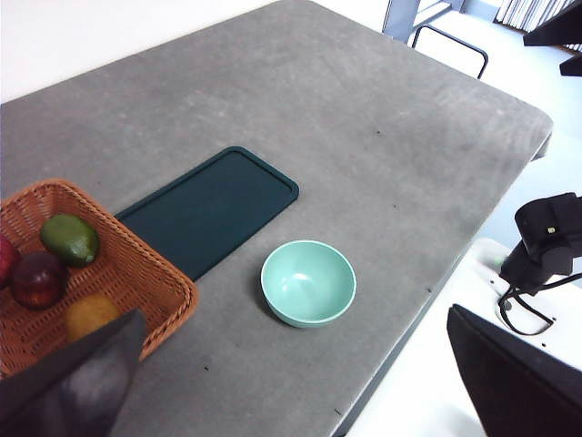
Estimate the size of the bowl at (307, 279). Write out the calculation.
True size ~ 11.9 cm
Edges: (262, 284), (356, 284)
Apparent size = 356 - 262 = 94 px
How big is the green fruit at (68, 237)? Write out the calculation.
True size ~ 7.6 cm
Edges: (46, 220), (95, 257)
Apparent size = sqrt((95 - 46)**2 + (257 - 220)**2) = 61 px
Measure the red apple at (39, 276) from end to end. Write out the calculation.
True size ~ 6.6 cm
Edges: (32, 308), (46, 252)
Apparent size = sqrt((46 - 32)**2 + (308 - 252)**2) = 58 px
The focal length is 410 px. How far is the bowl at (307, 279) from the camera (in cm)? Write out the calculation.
Distance from the camera = focal length * true size / apparent size = 410 * 11.9 / 94 = 51.9 cm
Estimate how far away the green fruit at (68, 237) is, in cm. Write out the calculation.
Distance from the camera = focal length * true size / apparent size = 410 * 7.6 / 61 = 51.1 cm
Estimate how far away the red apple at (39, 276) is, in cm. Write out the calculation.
Distance from the camera = focal length * true size / apparent size = 410 * 6.6 / 58 = 46.7 cm
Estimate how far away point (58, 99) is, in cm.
77.3
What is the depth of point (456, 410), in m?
0.492
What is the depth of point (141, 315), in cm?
12.2
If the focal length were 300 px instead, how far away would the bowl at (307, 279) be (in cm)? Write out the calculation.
Distance from the camera = focal length * true size / apparent size = 300 * 11.9 / 94 = 38.0 cm
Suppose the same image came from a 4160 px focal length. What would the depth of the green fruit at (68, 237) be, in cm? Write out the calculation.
Distance from the camera = focal length * true size / apparent size = 4160 * 7.6 / 61 = 518.3 cm
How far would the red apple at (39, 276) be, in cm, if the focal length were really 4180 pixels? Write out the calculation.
Distance from the camera = focal length * true size / apparent size = 4180 * 6.6 / 58 = 475.7 cm
